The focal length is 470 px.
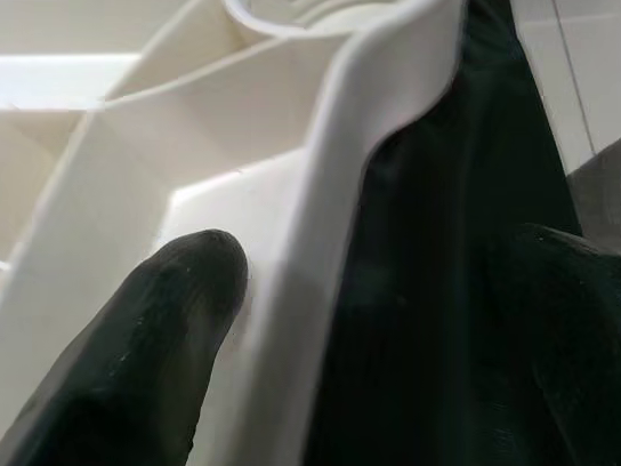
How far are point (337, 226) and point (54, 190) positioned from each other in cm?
6.3

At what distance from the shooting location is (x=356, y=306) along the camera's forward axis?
10.7 centimetres

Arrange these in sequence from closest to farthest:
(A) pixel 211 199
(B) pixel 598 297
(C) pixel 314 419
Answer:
1. (B) pixel 598 297
2. (C) pixel 314 419
3. (A) pixel 211 199

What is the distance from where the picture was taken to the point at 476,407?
3.58 inches

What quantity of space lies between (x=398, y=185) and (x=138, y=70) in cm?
7.5

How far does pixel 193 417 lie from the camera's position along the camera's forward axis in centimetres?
7.5

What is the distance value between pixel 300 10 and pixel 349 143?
56mm

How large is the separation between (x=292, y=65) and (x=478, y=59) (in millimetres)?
63

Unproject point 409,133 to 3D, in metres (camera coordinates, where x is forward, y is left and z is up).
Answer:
(0.123, -0.027, 0.027)

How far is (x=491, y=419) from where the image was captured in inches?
3.52

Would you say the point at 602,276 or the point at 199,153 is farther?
the point at 199,153

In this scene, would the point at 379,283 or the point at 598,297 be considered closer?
the point at 598,297

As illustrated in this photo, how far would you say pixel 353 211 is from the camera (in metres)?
0.11

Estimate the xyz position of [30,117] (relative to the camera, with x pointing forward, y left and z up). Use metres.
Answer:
(0.121, 0.072, 0.030)

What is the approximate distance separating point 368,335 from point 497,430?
0.104 feet

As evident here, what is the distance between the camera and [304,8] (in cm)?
13.3

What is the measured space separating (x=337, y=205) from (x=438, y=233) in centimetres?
2.9

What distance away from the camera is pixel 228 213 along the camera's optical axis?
124 millimetres

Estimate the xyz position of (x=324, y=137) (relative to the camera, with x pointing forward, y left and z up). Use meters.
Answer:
(0.088, -0.003, 0.018)

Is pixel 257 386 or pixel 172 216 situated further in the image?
pixel 172 216

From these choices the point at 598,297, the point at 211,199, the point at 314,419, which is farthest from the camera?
the point at 211,199

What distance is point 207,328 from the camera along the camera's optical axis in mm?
79

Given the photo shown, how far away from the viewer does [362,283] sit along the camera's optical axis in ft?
0.36
